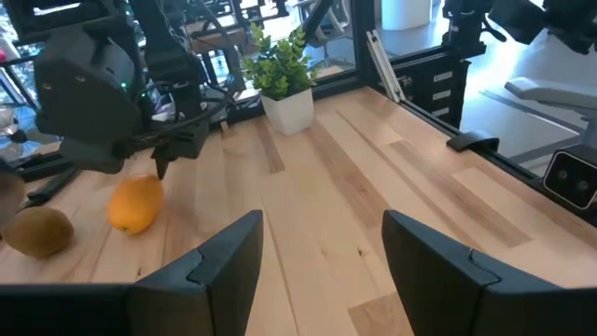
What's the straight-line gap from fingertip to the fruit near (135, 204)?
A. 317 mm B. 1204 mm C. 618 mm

A.

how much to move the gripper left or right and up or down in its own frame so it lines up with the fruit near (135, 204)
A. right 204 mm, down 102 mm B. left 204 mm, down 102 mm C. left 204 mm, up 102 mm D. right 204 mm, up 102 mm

B.

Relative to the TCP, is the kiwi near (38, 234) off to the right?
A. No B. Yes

A.

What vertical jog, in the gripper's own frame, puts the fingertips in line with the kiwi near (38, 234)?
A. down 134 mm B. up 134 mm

A.

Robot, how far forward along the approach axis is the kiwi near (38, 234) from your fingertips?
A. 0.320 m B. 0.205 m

B.

